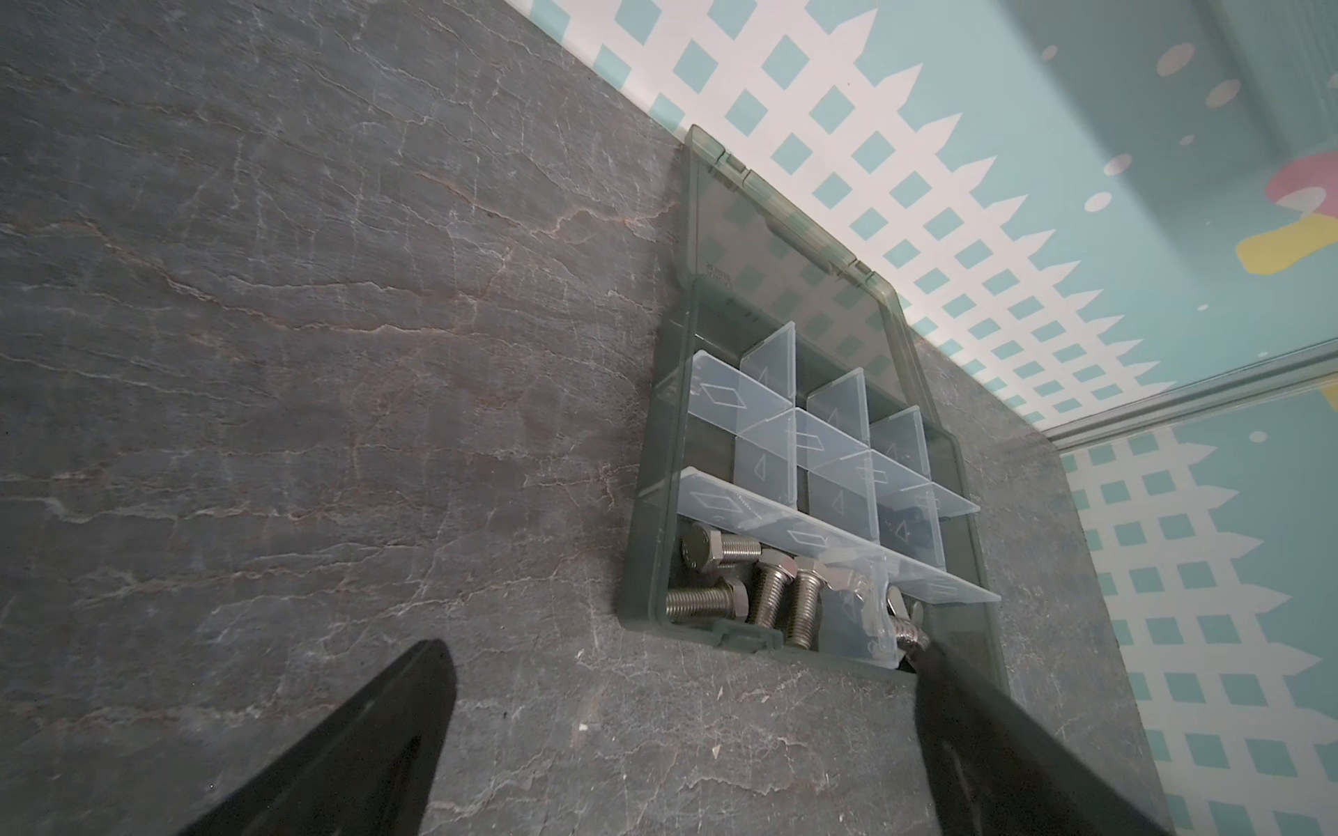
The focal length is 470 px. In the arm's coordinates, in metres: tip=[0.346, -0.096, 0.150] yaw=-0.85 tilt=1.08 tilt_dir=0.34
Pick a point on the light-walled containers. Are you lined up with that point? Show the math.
Light-walled containers: at (831, 464)
Spot straight below the gripper: (481, 673)
Offset right in the picture ≈ 0.215 m
Offset up in the picture ≈ 0.123 m
Picture right, in the arm's axes = (cos(yaw), sin(yaw)) = (cos(-0.85), sin(-0.85)) = (0.660, -0.751)
Picture up, in the arm's axes = (-sin(yaw), cos(yaw)) = (0.751, 0.660)
Move = offset right * picture right + offset up * picture up = 0.215 * (0.660, -0.751) + 0.123 * (0.751, 0.660) = (0.234, -0.080) m
Target = tip + move = (0.346, -0.096) + (0.234, -0.080) = (0.580, -0.176) m
Length of the move = sqrt(0.234^2 + (-0.080)^2) = 0.247 m
Lined up (within 0.02 m)? 0.247 >= 0.02, so no
